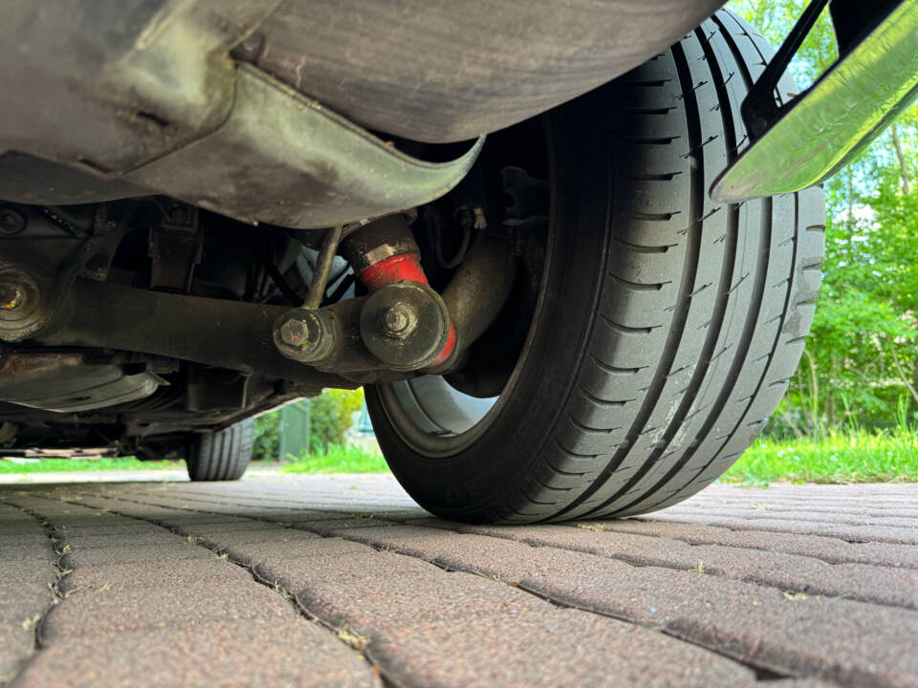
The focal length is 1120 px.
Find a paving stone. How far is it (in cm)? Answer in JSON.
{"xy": [163, 608], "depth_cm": 58.9}
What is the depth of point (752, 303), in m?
0.781
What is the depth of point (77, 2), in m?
0.495
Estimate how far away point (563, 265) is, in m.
0.786
